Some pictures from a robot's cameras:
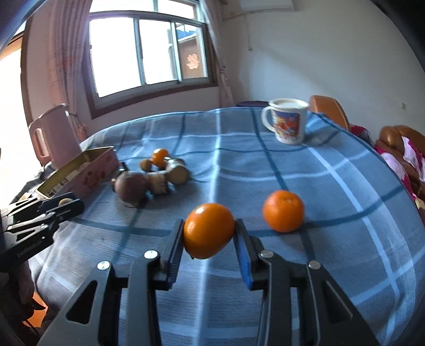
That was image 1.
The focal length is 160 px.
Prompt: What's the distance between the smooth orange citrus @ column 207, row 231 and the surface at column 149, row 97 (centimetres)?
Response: 165.1

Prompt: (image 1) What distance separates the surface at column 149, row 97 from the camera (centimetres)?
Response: 137.5

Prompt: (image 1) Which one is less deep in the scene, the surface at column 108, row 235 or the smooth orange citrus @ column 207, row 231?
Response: smooth orange citrus @ column 207, row 231

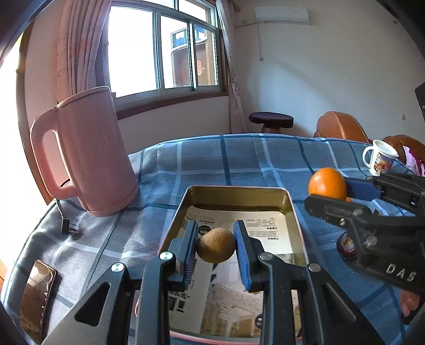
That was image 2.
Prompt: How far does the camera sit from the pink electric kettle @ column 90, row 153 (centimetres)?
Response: 21.3

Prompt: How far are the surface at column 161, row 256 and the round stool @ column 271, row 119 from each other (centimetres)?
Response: 212.3

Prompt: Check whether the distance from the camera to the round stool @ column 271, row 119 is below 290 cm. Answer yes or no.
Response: yes

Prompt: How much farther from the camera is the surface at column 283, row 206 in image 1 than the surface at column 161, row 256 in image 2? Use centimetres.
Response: 7.2

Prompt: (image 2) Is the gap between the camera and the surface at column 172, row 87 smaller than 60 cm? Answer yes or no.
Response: no

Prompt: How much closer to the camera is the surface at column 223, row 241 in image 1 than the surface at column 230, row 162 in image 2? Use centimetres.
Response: 26.6

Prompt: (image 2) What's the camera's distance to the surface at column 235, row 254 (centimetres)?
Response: 18.9

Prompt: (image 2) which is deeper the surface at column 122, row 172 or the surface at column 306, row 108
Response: surface at column 306, row 108

